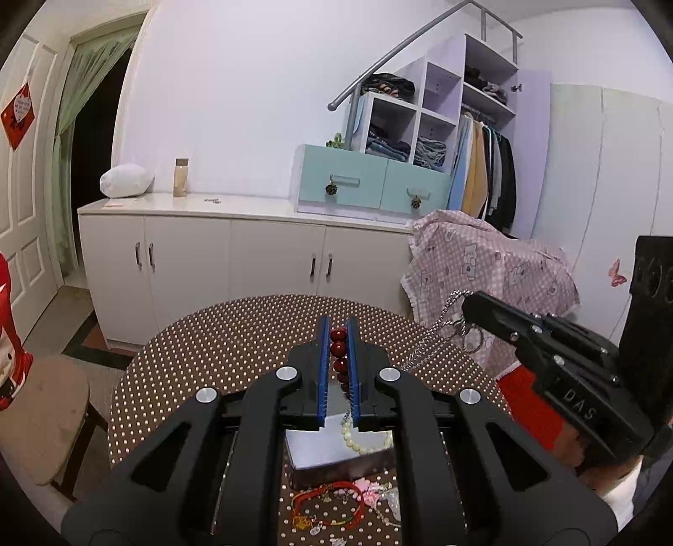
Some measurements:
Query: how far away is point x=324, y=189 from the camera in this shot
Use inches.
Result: 41.6 inches
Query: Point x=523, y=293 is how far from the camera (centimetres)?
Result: 81.4 centimetres
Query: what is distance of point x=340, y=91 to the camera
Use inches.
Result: 48.0 inches
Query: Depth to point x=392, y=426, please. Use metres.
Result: 0.064 metres
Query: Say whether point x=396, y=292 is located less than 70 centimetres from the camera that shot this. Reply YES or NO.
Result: NO
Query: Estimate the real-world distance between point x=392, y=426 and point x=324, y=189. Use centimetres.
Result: 105.2 centimetres
